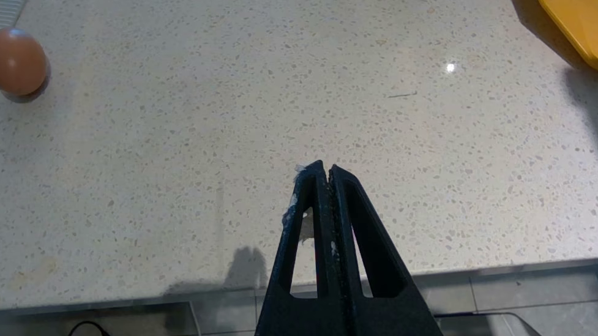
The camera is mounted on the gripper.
| point 85,120 depth estimate (meters) | 0.345 |
| point 491,14 vs point 507,153 closest | point 507,153 |
| spatial distance point 515,120 to the brown eggs at 15,62 (meters) | 0.431 |
| the brown eggs at 15,62 depth from viewpoint (meters) | 0.335 |
